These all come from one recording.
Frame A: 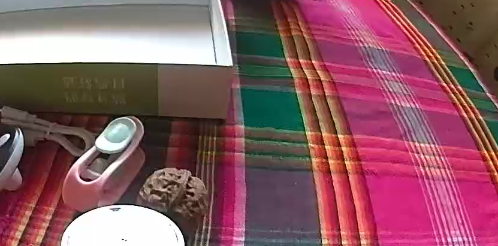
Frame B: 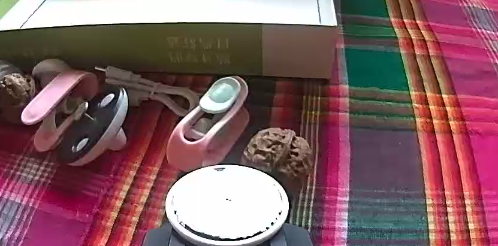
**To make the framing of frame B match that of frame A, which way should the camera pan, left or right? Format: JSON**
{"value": "right"}

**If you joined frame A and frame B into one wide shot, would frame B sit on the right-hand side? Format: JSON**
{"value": "no"}

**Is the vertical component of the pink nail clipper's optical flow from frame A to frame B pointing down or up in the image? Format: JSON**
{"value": "up"}

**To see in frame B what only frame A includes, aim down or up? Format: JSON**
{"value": "up"}

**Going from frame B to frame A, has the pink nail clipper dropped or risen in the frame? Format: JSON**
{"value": "dropped"}

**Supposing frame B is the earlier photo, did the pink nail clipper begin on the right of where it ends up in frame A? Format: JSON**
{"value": "yes"}

